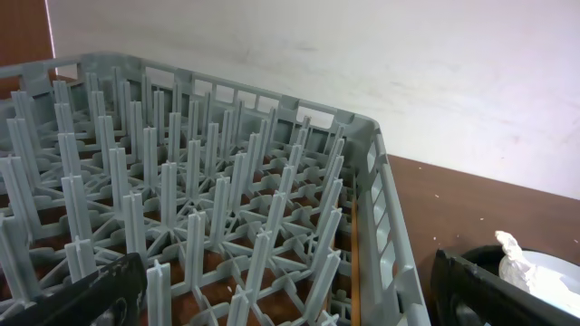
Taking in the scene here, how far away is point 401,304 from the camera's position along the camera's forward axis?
19.9 centimetres

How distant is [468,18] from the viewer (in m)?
0.51

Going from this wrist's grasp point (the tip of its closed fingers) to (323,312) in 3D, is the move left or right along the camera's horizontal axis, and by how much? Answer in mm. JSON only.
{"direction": "right", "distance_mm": 28}

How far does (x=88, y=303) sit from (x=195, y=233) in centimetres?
16.1

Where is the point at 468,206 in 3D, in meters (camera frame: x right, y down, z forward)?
(0.310, 0.075, 0.509)

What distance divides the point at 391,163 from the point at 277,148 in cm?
24.4

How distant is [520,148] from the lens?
1.961 feet

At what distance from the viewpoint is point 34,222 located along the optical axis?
10.39 inches

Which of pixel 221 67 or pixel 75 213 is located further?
pixel 221 67

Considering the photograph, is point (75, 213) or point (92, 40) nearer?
point (75, 213)

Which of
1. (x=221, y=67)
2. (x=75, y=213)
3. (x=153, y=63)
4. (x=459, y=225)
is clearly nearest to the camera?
(x=75, y=213)

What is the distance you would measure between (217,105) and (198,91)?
0.154 feet

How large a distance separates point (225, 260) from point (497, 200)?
1.728 feet

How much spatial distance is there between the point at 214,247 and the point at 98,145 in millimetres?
253

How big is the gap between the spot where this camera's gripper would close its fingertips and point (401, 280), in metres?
0.15

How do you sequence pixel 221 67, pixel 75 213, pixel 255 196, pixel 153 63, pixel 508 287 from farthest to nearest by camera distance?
pixel 221 67, pixel 153 63, pixel 255 196, pixel 75 213, pixel 508 287

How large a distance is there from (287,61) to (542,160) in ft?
1.85

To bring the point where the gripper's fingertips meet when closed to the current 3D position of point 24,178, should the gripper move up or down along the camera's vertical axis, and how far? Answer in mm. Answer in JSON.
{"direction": "up", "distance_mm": 21}

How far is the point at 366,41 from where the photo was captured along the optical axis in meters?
0.54

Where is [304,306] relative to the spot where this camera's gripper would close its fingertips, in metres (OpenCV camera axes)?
(0.013, 0.091, 0.159)

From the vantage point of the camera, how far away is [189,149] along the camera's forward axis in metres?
0.32

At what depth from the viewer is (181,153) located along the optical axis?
438 millimetres

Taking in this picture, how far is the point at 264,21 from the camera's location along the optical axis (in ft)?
1.78

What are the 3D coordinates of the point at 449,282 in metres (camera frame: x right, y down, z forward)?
(0.046, 0.035, 0.085)

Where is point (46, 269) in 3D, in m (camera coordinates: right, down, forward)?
(-0.205, 0.089, 0.245)

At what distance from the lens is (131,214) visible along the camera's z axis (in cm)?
23.0

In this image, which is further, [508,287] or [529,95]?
[529,95]
